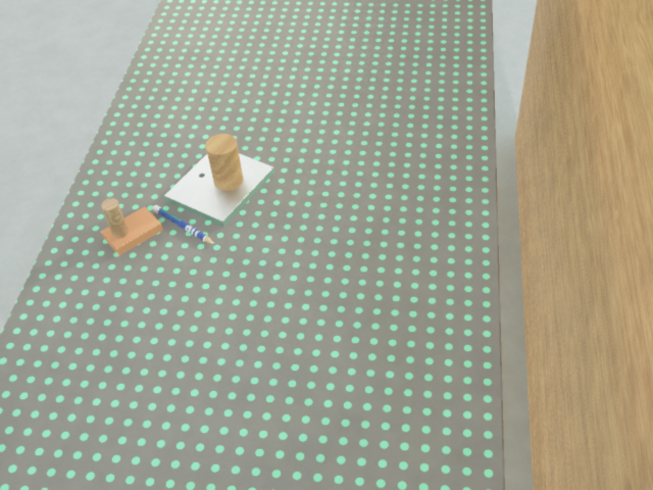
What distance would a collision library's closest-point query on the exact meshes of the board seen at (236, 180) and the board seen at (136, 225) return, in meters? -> 0.030
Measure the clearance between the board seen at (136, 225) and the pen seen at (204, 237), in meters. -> 0.008
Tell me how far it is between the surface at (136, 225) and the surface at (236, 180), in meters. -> 0.138
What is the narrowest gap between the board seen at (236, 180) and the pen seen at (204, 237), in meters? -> 0.015
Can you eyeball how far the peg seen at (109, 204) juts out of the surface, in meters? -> 0.050
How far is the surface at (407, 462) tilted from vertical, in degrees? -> 90
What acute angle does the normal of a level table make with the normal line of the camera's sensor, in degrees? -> 42
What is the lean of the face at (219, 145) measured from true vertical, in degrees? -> 90
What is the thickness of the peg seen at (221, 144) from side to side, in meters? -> 0.039
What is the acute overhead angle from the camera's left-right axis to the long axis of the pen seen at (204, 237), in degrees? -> 38
